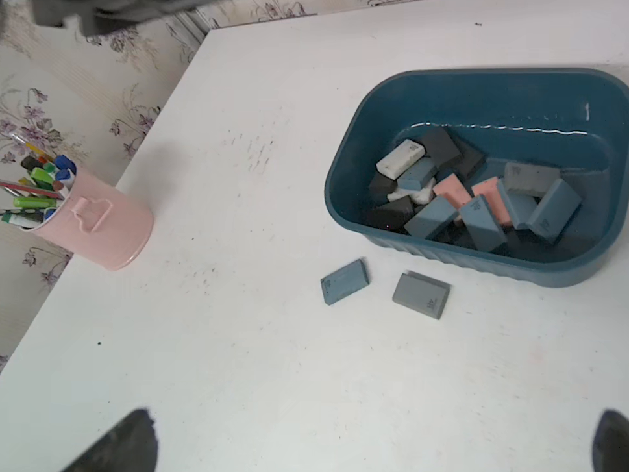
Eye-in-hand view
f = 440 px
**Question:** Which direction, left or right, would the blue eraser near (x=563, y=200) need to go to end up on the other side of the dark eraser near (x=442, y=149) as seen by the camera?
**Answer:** left

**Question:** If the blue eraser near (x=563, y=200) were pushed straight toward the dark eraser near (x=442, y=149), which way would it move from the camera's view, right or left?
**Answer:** left

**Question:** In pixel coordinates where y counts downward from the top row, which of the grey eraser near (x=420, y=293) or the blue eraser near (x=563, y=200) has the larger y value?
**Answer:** the grey eraser

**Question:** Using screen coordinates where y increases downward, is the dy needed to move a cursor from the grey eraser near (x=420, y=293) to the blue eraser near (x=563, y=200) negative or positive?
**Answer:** negative

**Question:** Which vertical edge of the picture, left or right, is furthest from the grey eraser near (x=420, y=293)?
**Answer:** left

